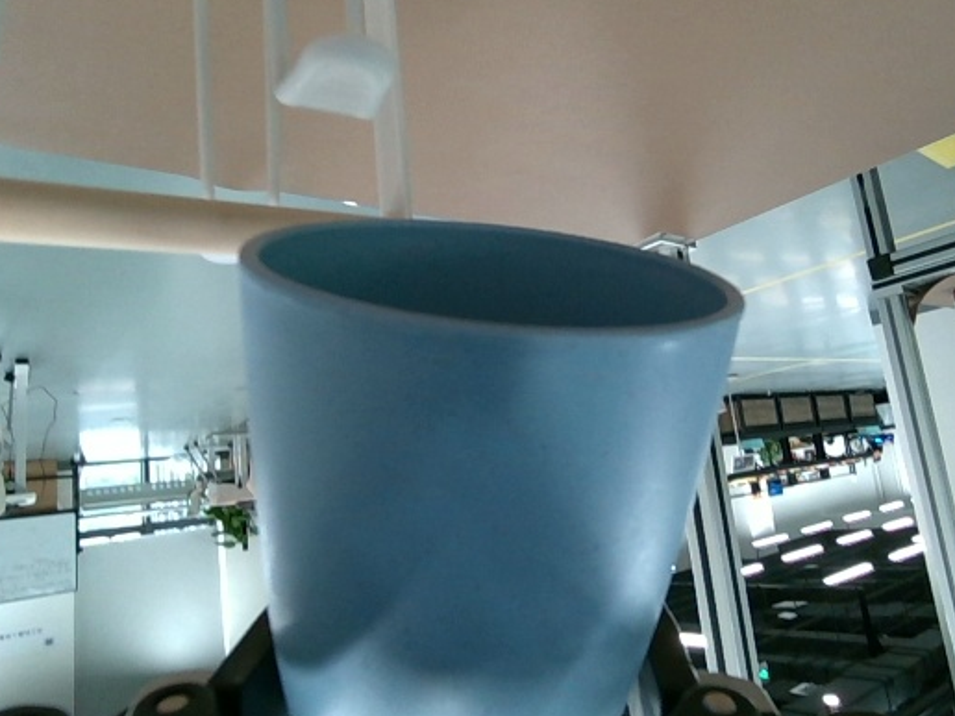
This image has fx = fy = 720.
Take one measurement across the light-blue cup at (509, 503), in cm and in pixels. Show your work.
Actual size ~ 6.6 cm
Edges: (260, 503), (691, 503)
Size in the image = 691 - 260 = 431 px
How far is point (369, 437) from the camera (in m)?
0.092
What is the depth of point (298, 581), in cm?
10.9
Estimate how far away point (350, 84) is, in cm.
14.1
